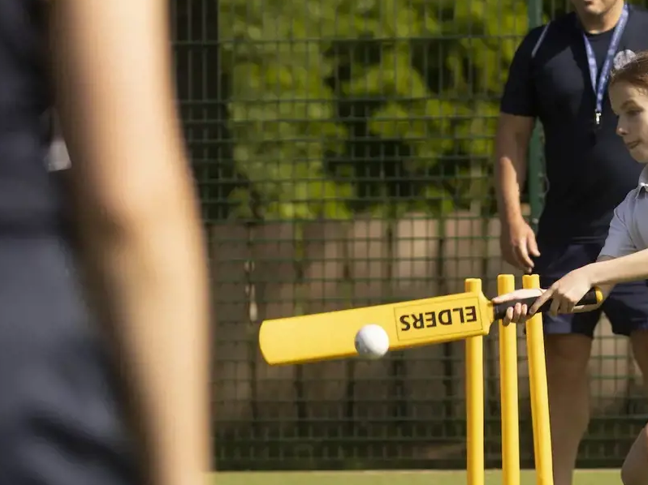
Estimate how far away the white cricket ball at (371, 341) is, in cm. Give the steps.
Edge pixels: (371, 323), (371, 360)
True span ~ 8.7 cm
Apparent span = 360 - 323 = 37 px
Focal length ~ 3710 px
Depth = focal length * true span / apparent span = 3710 * 8.7 / 37 = 872.4 cm
